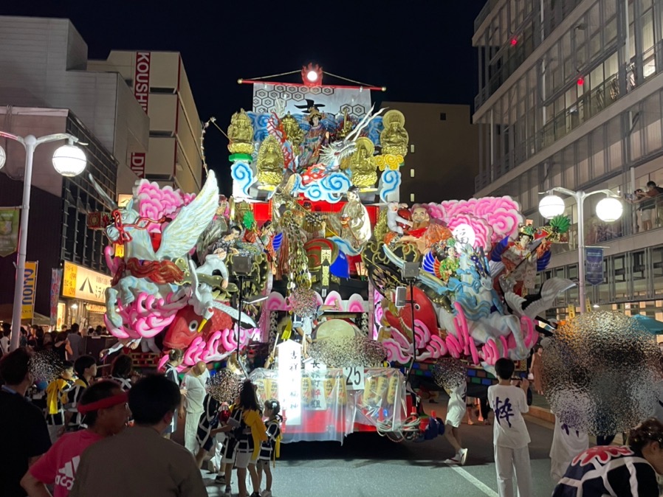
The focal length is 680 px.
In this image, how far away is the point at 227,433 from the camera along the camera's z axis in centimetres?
834

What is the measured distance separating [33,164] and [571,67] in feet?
67.5

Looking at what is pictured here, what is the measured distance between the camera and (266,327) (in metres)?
13.7

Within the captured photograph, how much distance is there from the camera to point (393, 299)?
13.2 meters

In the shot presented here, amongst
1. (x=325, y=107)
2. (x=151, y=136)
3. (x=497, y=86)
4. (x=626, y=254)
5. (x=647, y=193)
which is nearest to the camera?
(x=647, y=193)

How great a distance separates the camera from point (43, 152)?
2411cm

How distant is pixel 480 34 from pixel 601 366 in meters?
34.5

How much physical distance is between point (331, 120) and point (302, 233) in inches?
153

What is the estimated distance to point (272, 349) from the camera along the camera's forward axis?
1280 centimetres

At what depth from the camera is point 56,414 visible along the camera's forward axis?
25.1 ft

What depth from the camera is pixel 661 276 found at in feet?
65.0

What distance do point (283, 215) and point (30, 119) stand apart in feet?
48.9

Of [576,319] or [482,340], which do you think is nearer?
[576,319]

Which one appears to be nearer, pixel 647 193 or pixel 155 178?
pixel 647 193

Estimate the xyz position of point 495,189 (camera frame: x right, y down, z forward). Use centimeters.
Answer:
(799, -285, 3309)

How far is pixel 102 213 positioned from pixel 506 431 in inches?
330

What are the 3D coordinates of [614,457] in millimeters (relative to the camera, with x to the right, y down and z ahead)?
(1296, 958, 3113)

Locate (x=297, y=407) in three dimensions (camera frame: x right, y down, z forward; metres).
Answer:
(-0.53, 2.46, 10.54)

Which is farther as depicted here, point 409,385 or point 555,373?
point 409,385

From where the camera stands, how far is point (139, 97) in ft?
147

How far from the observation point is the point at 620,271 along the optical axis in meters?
22.5

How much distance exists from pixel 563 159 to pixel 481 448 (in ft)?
58.4

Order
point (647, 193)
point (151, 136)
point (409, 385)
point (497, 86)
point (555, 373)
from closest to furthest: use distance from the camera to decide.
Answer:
1. point (555, 373)
2. point (409, 385)
3. point (647, 193)
4. point (497, 86)
5. point (151, 136)
